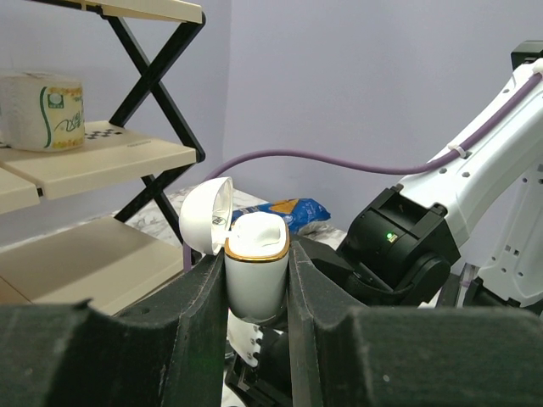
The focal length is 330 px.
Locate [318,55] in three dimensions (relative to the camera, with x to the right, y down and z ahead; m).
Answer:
(0.109, -0.372, 0.808)

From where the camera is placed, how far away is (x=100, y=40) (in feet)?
2.13

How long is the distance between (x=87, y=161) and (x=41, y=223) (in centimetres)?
32.5

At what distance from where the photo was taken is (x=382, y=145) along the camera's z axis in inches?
30.88

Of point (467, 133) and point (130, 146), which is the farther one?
point (130, 146)

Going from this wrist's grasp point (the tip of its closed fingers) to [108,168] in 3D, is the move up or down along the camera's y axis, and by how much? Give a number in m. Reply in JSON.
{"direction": "up", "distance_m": 0.068}

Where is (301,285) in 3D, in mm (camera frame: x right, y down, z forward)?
(8, 22, 94)

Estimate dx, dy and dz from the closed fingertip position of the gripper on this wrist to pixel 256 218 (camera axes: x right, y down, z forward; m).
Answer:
(0.000, -0.015, -0.033)

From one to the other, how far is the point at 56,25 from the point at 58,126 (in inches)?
10.34

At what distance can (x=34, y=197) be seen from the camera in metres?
0.35

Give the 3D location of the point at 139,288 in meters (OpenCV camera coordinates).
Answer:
(-0.214, 0.129, 0.526)

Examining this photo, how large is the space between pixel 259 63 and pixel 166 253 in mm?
584

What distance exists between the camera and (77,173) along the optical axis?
0.39 meters

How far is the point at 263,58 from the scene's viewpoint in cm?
89.4

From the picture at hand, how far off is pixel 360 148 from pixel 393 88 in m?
0.15

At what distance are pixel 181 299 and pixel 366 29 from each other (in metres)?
0.80

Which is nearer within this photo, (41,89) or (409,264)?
(409,264)

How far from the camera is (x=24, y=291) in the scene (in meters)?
0.49

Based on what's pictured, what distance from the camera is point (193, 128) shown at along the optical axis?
0.94 m

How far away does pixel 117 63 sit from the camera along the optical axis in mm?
692

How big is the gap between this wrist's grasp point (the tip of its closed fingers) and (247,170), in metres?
0.90

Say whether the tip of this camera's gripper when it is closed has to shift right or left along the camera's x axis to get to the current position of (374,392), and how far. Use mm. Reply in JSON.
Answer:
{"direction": "right", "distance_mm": 16}

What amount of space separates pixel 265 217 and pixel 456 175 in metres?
0.23

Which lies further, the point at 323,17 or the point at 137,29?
the point at 323,17

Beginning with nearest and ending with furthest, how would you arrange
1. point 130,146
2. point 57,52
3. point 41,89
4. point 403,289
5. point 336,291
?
point 336,291
point 403,289
point 41,89
point 130,146
point 57,52

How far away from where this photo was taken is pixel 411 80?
70.9cm

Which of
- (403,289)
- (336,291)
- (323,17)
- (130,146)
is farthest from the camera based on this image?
(323,17)
